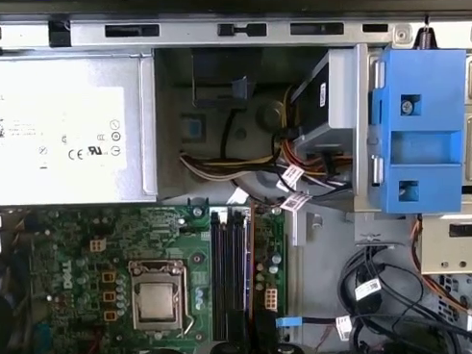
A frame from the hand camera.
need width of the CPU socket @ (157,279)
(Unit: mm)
To fit around the CPU socket @ (157,279), the fingers should spread 48 millimeters.
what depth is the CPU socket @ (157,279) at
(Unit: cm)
From the lens, the CPU socket @ (157,279) is about 35.0 centimeters away.
